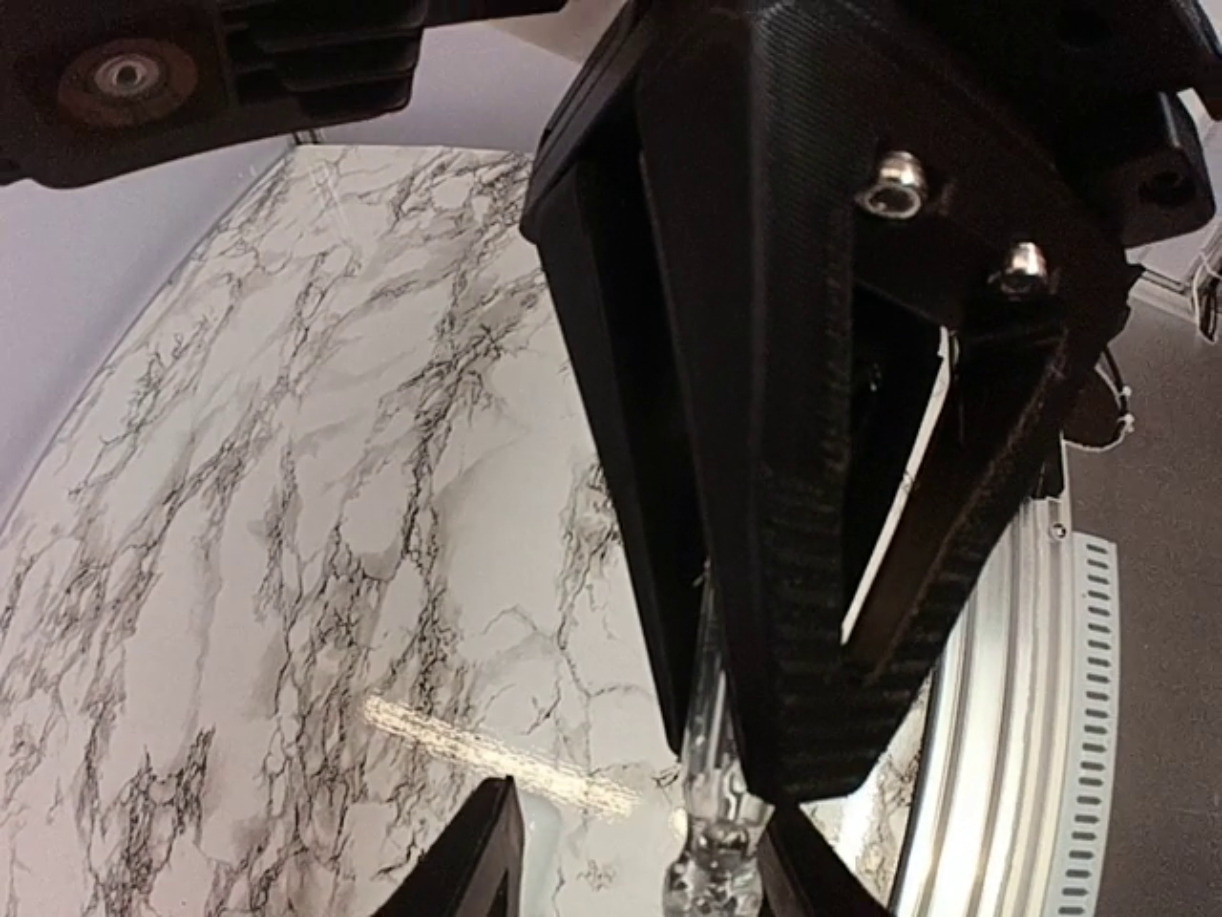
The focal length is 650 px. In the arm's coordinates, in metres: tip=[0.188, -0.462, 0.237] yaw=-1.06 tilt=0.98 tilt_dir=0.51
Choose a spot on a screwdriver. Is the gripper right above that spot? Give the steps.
Screwdriver: at (715, 841)
Spot straight below the gripper: (640, 828)
Gap right in the picture ≈ 0.011 m
Gap up in the picture ≈ -0.006 m
Picture right, in the arm's axes = (cos(yaw), sin(yaw)) = (cos(-1.06), sin(-1.06)) = (0.489, -0.872)
Picture up, in the arm's axes = (-sin(yaw), cos(yaw)) = (0.872, 0.489)
Move = gap right × picture right + gap up × picture up = 0.011 × (0.489, -0.872) + (-0.006) × (0.872, 0.489) = (0.000, -0.013) m
New position = tip + move = (0.188, -0.462) + (0.000, -0.013) = (0.188, -0.475) m
Length of the move = √(0.000² + (-0.013)²) = 0.013 m
Lined up (within 0.02 m)? 0.013 < 0.02, so yes
